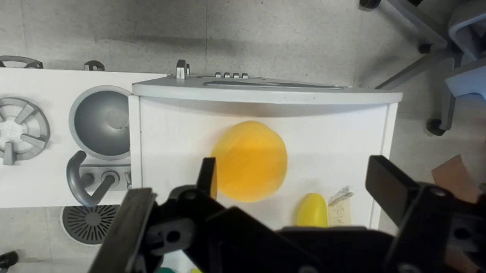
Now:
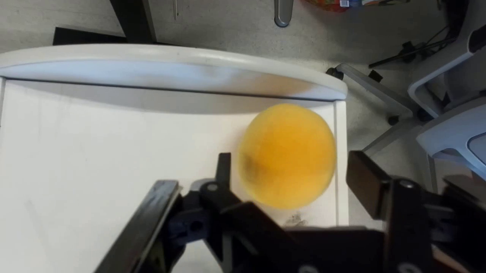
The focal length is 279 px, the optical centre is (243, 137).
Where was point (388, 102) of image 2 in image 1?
[422, 29]
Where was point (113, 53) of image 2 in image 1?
[236, 95]
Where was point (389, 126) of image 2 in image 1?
[419, 55]
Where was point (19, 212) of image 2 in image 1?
[161, 189]
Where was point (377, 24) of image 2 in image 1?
out of view
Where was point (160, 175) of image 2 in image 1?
hidden
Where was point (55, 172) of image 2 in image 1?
[181, 162]
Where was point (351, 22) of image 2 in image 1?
out of view
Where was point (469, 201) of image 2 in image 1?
on the gripper
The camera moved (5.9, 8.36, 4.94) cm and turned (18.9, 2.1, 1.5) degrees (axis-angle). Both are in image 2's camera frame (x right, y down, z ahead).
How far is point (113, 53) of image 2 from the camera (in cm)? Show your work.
Match in image 1: (236, 95)
Lens distortion: small
With the camera's turn undone = (236, 95) rotated by (-18.9, -2.1, -1.5) degrees = (226, 188)
Disparity in y = 188 - 53 = 135 px
Pixels from centre = 188 - 137 = 51 px
Depth = (focal length * move down - pixels from centre * move ahead) / disparity = (279 * 8.36 - 51 * 4.94) / 135 = (2332.44 - 251.94) / 135 = 2080.5 / 135 = 15.4 cm
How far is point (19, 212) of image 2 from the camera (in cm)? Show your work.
Match in image 1: (161, 189)
Lens distortion: small
With the camera's turn undone = (161, 189) rotated by (-18.9, -2.1, -1.5) degrees = (141, 299)
Disparity in x = 141 - 19 = 122 px
Pixels from centre = 141 - 243 = -102 px
Depth = (focal length * move right - pixels from centre * move ahead) / disparity = (279 * 5.9 - (-102) * 4.94) / 122 = (1646.1 - (-503.88)) / 122 = 2149.98 / 122 = 17.6 cm
